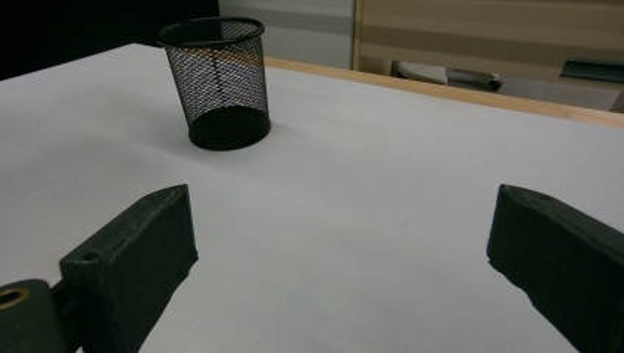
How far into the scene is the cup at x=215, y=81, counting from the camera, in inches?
10.2 in

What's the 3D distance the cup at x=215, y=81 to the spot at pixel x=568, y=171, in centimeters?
29.6 cm

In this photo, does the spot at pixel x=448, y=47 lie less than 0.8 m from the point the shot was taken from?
no

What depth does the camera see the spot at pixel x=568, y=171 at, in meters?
0.258 m

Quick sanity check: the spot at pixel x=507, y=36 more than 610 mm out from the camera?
yes

